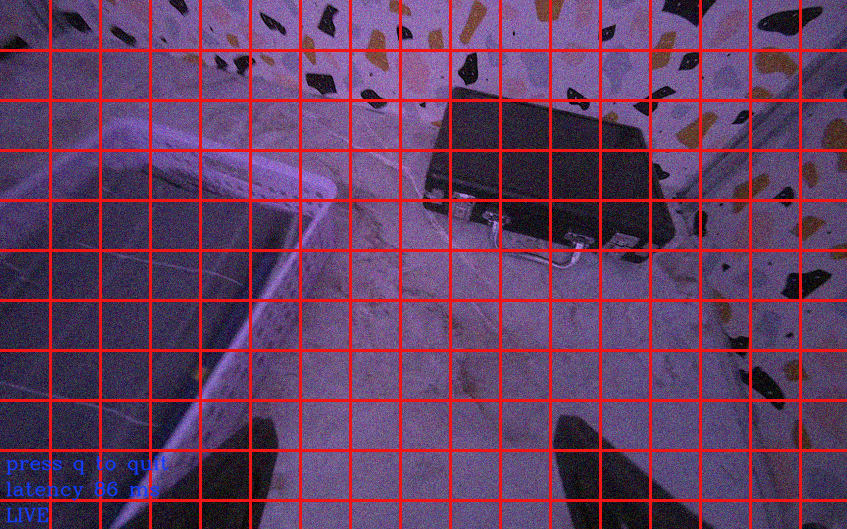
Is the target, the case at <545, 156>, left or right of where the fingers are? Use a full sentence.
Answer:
In this image, the case at <545, 156> sits on the gripper's right.
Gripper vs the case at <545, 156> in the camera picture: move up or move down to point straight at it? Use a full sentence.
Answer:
In the wrist camera frame, the gripper points at the case at <545, 156> by going up.
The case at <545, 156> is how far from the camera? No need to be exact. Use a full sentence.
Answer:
The case at <545, 156> appears at a camera distance of 38 cm.
